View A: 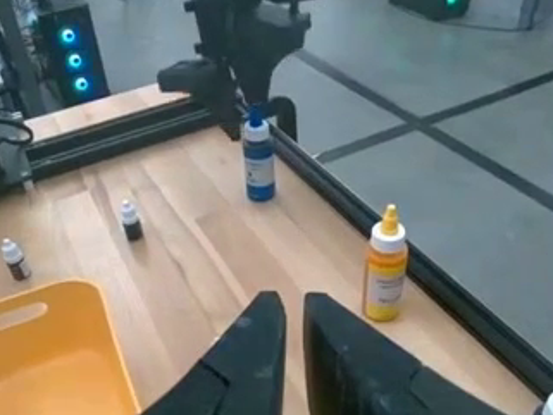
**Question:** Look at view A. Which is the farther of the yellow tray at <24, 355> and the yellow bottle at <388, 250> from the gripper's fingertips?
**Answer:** The yellow tray

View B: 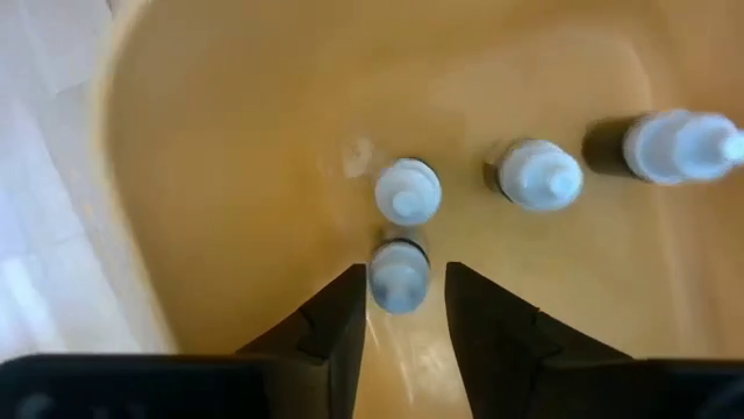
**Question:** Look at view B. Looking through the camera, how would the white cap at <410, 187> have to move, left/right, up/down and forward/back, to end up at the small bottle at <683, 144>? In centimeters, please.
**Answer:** Right 6.3 cm / up 0.9 cm / back 1.1 cm

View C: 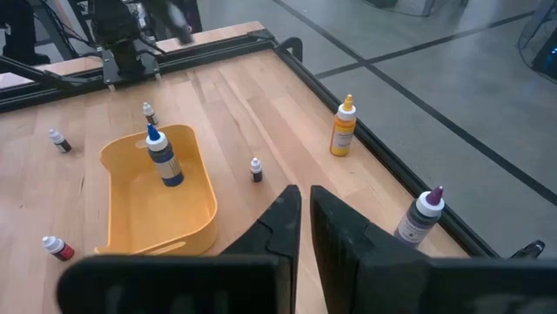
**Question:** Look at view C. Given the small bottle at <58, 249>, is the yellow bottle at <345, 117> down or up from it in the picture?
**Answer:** Up

